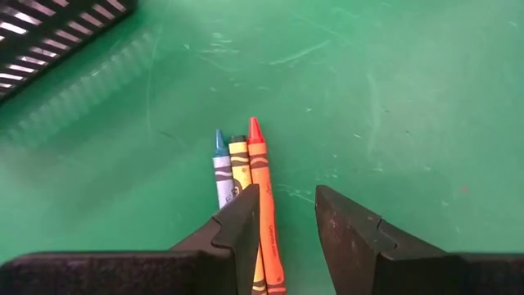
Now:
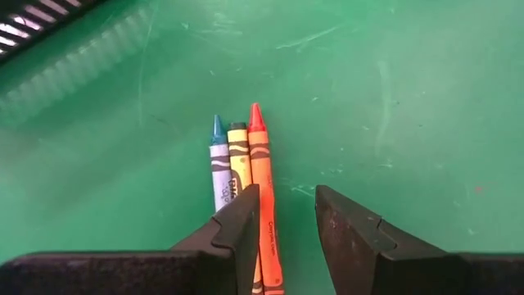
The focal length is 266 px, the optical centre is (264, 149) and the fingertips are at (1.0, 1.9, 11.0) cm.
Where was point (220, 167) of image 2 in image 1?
[223, 177]
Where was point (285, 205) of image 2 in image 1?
[284, 209]
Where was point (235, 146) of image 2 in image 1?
[236, 157]
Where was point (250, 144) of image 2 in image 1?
[250, 155]
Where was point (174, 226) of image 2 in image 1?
[183, 232]
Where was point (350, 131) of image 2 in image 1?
[342, 139]
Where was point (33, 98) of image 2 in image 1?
[51, 119]
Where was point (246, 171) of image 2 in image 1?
[247, 180]
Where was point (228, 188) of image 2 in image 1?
[231, 195]
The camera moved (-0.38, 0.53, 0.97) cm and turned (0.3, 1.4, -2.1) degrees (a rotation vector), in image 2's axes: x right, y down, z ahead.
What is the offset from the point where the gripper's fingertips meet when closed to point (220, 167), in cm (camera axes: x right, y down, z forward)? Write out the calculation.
Match in image 1: (223, 177)
Lens distortion: small
Without the rotation = (223, 177) rotated by (-0.3, -1.4, 2.1) degrees = (215, 177)
Parallax in y = 177 - 167 = 10 px
Pixels from centre = 177 - 149 = 28 px
Depth = (focal length × move down - pixels from centre × move ahead) / parallax = (266 × 0.53 - 28 × 0.97) / 10 = (140.98 - 27.16) / 10 = 113.82 / 10 = 11.4 cm
Right of the camera = (x - centre x) × depth / focal length = (220 - 264) × 11.4 / 266 = -1.9 cm
Down from the camera = (y - centre y) × depth / focal length = (167 - 149) × 11.4 / 266 = 0.8 cm
From the fingertips = (right, down, depth) - fingertips = (-1.9, 0.8, 11.4) - (1.0, 1.9, 11.0) = (-2.9, -1.1, 0.4) cm
Between the fingers? maybe
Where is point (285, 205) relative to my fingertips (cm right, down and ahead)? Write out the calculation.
Match in image 1: (284, 209)
Lens distortion: small
Without the rotation = (284, 209) rotated by (-0.3, -1.4, 2.1) degrees = (275, 211)
Parallax in x = 275 - 285 = -10 px
Pixels from centre = 275 - 264 = 11 px
Depth = (focal length × move right - pixels from centre × move ahead) / parallax = (266 × (-0.38) - 11 × 0.97) / (-10) = (-101.08 - 10.67) / (-10) = -111.75 / (-10) = 11.2 cm
Right of the camera = (x - centre x) × depth / focal length = (285 - 264) × 11.2 / 266 = 0.9 cm
Down from the camera = (y - centre y) × depth / focal length = (205 - 149) × 11.2 / 266 = 2.4 cm
From the fingertips = (right, down, depth) - fingertips = (0.9, 2.4, 11.2) - (1.0, 1.9, 11.0) = (-0.1, 0.5, 0.2) cm
Between the fingers? yes
